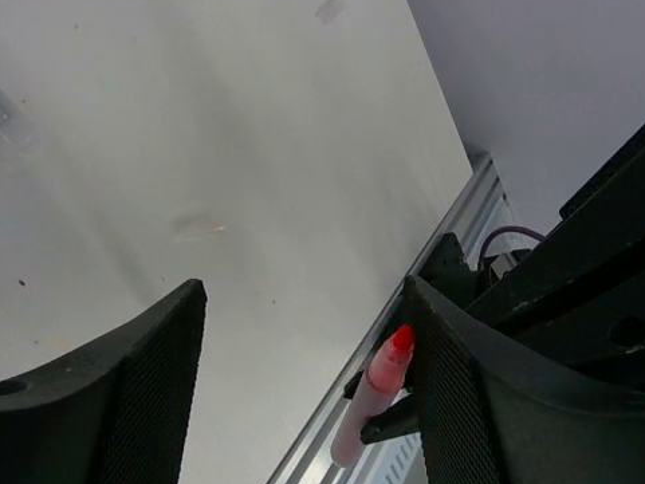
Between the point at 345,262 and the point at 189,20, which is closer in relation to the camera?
the point at 189,20

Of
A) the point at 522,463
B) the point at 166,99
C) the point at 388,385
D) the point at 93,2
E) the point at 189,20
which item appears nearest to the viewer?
the point at 522,463

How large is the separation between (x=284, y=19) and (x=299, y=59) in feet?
0.119

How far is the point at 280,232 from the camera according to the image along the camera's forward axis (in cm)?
41.0

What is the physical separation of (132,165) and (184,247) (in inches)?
2.40

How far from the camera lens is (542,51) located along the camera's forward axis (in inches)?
26.28

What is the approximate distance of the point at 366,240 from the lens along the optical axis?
1.637 ft

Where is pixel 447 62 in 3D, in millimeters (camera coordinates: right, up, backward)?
(174, 251, -730)

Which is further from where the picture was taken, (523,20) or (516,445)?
(523,20)

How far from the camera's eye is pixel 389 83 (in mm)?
575

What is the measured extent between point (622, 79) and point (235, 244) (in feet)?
1.785

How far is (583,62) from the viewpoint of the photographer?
0.651m

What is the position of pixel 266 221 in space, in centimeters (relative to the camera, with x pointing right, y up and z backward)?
(-4.3, 1.5, -39.9)

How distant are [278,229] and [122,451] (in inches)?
12.85

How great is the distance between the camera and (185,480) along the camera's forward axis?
0.317 m

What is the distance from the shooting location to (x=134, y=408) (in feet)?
0.291

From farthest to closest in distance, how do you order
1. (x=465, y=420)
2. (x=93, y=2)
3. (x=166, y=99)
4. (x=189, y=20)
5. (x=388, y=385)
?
(x=189, y=20) > (x=166, y=99) > (x=93, y=2) > (x=388, y=385) > (x=465, y=420)

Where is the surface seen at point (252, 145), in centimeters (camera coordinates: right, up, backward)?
(-5.3, 7.4, -39.8)

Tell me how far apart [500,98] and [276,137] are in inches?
16.91

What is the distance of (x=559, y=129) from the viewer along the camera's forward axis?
27.93 inches

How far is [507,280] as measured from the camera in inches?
6.45

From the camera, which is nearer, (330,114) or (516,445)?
(516,445)

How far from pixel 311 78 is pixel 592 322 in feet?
1.216
